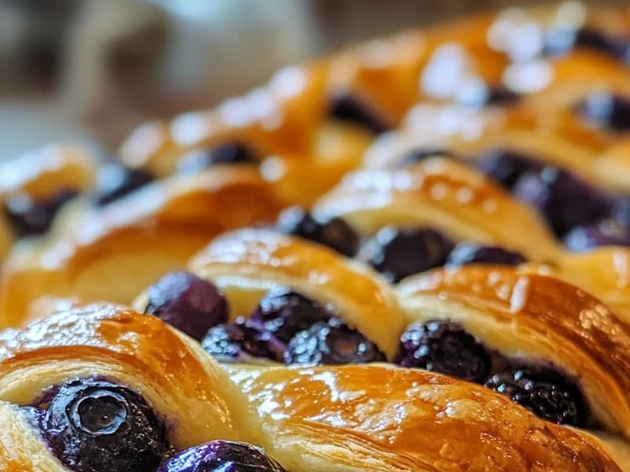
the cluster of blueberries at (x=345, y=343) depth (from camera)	196 mm.
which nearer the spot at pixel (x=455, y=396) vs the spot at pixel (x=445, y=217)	The spot at pixel (x=455, y=396).
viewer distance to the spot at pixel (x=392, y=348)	199 mm.
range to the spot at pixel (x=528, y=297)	196 mm.
